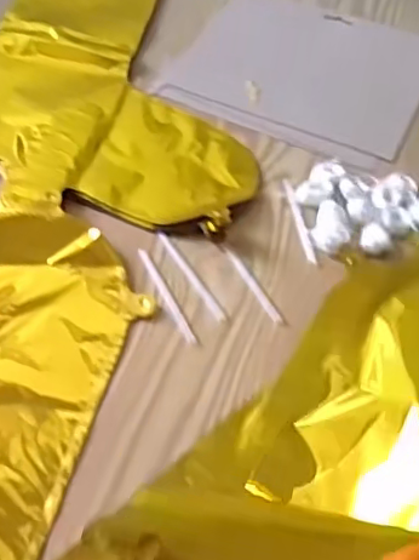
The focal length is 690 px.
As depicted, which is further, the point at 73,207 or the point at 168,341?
the point at 73,207

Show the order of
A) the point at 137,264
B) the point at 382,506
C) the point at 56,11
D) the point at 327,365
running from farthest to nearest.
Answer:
1. the point at 56,11
2. the point at 137,264
3. the point at 327,365
4. the point at 382,506

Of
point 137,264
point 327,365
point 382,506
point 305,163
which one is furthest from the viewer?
point 305,163

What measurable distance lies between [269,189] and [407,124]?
140 mm

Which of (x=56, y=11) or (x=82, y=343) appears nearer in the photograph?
(x=82, y=343)

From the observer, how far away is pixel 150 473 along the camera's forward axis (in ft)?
1.24

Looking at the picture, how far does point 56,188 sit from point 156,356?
158mm

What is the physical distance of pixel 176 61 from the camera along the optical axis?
2.039 feet

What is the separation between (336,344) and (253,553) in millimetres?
145

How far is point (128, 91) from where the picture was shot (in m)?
0.58

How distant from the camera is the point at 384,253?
482 millimetres

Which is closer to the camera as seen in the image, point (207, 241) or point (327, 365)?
point (327, 365)

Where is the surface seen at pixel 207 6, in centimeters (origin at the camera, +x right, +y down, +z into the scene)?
(-0.3, -25.8, 67.4)

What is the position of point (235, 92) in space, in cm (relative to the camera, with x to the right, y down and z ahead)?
(2.1, -15.7, 59.5)

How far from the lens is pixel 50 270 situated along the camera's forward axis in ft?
1.49

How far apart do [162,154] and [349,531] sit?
318 millimetres

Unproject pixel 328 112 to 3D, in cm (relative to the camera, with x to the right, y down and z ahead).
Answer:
(9.6, -13.6, 58.0)

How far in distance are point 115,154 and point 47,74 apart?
0.11 m

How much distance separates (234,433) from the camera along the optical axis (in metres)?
0.39

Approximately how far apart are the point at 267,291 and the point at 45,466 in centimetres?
18.3

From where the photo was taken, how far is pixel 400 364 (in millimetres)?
394

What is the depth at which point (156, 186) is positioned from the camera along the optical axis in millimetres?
515

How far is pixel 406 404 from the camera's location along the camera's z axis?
1.222 ft
